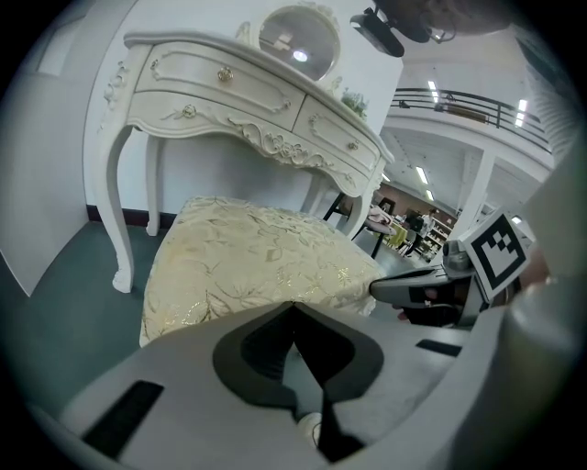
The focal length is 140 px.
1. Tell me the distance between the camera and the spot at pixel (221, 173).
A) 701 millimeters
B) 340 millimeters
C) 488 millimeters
A
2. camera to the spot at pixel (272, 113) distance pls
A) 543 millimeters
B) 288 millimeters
B
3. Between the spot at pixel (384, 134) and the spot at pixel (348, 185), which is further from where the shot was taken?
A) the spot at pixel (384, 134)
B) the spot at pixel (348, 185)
A
